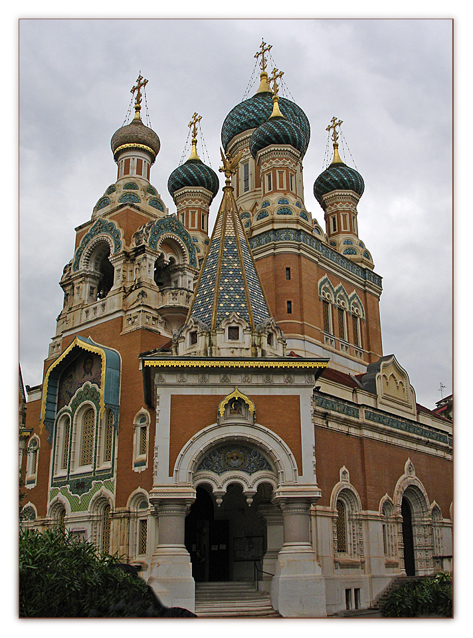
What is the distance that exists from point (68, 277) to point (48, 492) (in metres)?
6.36

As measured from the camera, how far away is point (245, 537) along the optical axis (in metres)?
14.0

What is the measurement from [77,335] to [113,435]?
3.52m

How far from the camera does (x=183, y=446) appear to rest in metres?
11.3

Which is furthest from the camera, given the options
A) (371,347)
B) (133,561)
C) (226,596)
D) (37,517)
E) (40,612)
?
(371,347)

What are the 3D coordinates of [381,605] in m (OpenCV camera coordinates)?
(3.15, 6.20, 14.22)

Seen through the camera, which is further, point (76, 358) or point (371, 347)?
point (371, 347)

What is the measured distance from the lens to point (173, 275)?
20.1m

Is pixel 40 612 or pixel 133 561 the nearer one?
pixel 40 612

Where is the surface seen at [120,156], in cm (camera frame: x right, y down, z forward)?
(-384, -538, 2173)

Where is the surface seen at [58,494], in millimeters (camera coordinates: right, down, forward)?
(-4776, 4687, 17562)

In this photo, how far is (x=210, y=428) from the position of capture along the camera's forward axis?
1144 cm

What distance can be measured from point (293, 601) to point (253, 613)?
70cm

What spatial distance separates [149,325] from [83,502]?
190 inches

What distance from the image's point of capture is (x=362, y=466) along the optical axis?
16.0 meters

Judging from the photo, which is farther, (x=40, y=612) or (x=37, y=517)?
(x=37, y=517)

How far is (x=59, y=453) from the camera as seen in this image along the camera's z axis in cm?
1808

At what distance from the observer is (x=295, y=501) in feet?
36.4

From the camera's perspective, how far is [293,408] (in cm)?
1175

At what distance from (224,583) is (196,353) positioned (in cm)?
447

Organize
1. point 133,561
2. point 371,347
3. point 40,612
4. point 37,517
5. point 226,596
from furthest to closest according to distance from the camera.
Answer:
point 371,347
point 37,517
point 133,561
point 226,596
point 40,612

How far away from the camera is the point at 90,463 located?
1711 centimetres

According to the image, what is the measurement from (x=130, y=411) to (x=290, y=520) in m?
6.63
